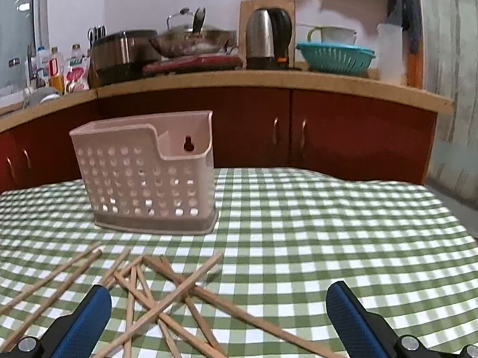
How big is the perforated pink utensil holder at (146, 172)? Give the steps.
Actual size: about 15.9 cm
Edge pixels: (140, 115), (147, 233)
Size in pixels = sqrt((147 - 140)^2 + (233 - 115)^2) = 118 px
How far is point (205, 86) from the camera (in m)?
0.67
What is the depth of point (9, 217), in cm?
42.6
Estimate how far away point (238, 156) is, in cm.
74.3
